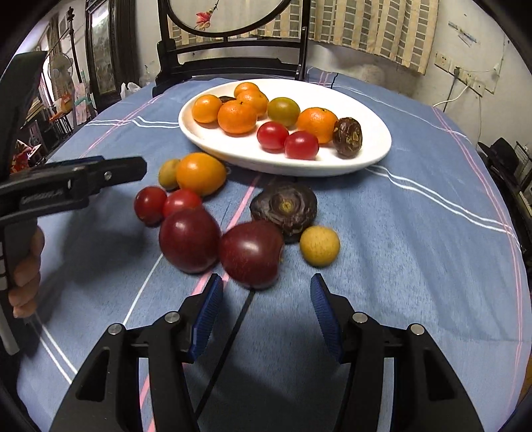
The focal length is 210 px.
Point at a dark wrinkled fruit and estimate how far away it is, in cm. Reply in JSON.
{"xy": [348, 131], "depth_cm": 17.3}
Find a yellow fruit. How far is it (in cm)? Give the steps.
Pixel: (320, 242)
Edge pixels: (299, 243), (339, 250)
Size in pixels = √((339 − 299)² + (250 − 243)²) = 41 px
Actual size ≈ 2.5 cm
Depth = focal length × actual size ÷ size in pixels = 210 × 2.5 ÷ 41 = 12.8 cm
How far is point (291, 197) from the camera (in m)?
0.138
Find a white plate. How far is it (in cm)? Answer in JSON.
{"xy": [305, 93], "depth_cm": 27.9}
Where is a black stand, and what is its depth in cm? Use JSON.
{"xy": [174, 72], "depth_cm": 37.6}
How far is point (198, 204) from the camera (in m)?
0.141
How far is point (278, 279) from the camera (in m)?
0.128
